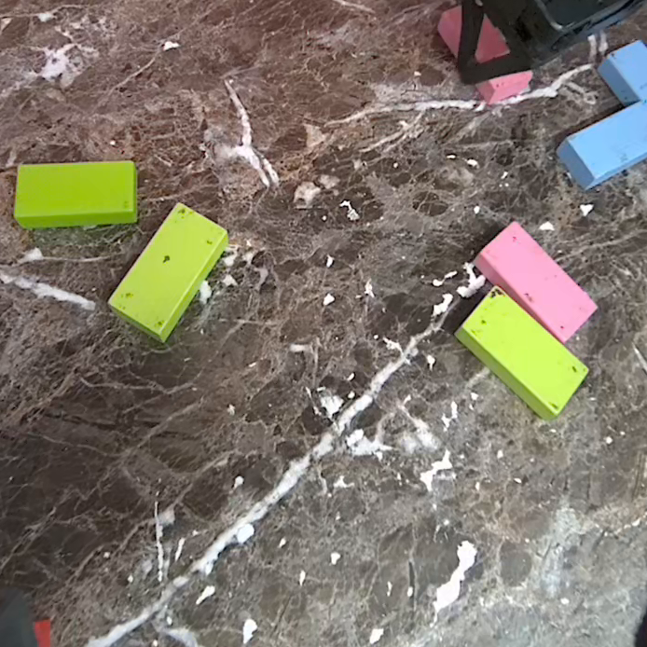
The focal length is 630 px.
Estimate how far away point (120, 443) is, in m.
0.29
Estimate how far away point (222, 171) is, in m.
0.35
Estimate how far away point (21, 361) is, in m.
0.30
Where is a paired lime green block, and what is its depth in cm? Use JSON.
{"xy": [65, 195], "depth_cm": 31.9}
